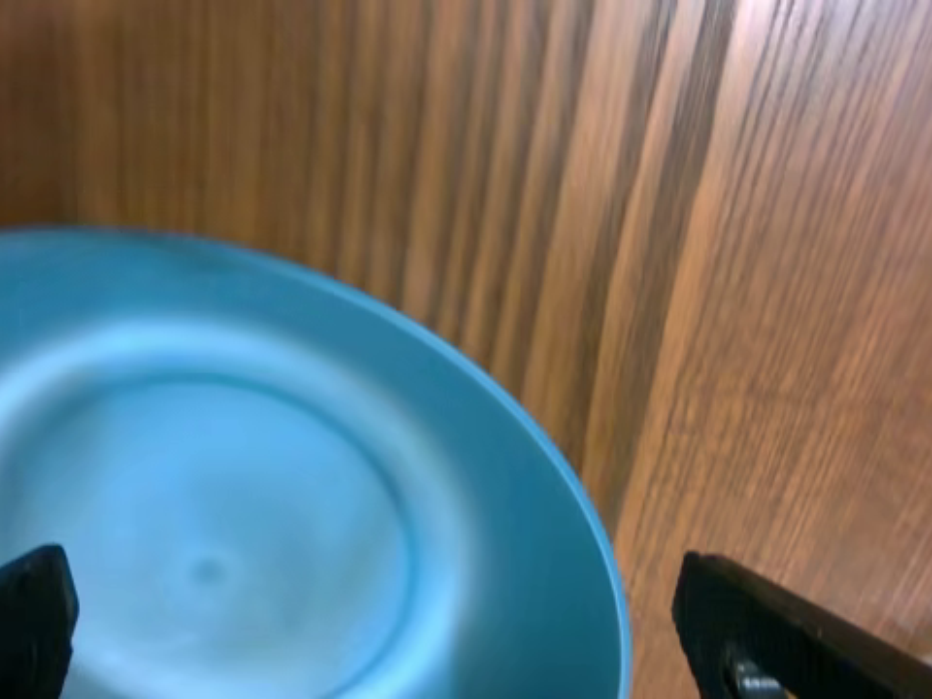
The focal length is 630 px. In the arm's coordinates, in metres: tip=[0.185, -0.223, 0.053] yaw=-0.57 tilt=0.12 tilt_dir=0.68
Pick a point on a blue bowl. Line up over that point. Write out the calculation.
Blue bowl: at (134, 397)
Where the gripper would land: (381, 411)
Offset right in the image ≈ -0.061 m
Offset up in the image ≈ 0.002 m
Image right, in the arm's axes = (cos(yaw), sin(yaw)) = (cos(-0.57), sin(-0.57)) = (0.842, -0.540)
Image up, in the arm's axes = (-sin(yaw), cos(yaw)) = (0.540, 0.842)
Move = offset right × image right + offset up × image up = -0.061 × (0.842, -0.540) + 0.002 × (0.540, 0.842) = (-0.050, 0.035) m
New position = tip + move = (0.185, -0.223) + (-0.050, 0.035) = (0.135, -0.188) m
Distance to move = √((-0.050)² + 0.035²) = 0.061 m
Lined up before the move (within 0.02 m)? 0.061 ≥ 0.02, so no
